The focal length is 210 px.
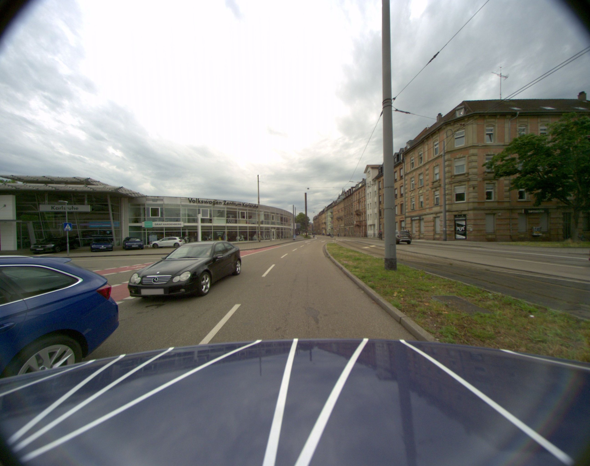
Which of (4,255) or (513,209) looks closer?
(4,255)

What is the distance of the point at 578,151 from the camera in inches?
581

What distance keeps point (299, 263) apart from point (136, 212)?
30.2 metres

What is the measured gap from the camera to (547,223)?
25511 millimetres

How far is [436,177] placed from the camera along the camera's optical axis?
29454 millimetres

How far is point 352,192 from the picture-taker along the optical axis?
69.7m

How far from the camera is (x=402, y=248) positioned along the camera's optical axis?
1927 centimetres

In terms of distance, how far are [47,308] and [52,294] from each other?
0.46 feet

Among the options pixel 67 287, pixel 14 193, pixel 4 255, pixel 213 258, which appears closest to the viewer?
pixel 67 287

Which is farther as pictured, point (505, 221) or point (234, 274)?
point (505, 221)

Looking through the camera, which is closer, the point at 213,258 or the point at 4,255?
the point at 213,258

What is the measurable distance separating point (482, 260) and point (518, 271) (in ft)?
10.2

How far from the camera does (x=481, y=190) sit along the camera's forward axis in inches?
988

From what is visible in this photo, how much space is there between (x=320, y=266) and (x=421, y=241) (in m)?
25.9

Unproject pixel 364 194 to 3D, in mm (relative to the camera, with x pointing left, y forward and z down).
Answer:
(-19481, 59304, -11615)

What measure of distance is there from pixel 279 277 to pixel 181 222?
27.8m

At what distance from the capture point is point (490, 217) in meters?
25.4

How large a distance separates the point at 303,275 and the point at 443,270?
5833 mm

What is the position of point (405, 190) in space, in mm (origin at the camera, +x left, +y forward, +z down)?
(-19708, 37250, -8135)

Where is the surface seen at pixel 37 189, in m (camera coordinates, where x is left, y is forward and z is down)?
(28.45, 22.76, -5.01)

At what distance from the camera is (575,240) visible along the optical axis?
21875 mm

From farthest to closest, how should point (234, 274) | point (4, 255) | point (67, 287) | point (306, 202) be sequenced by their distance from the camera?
point (306, 202) > point (4, 255) > point (234, 274) > point (67, 287)

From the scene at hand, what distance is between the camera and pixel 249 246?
2897 centimetres
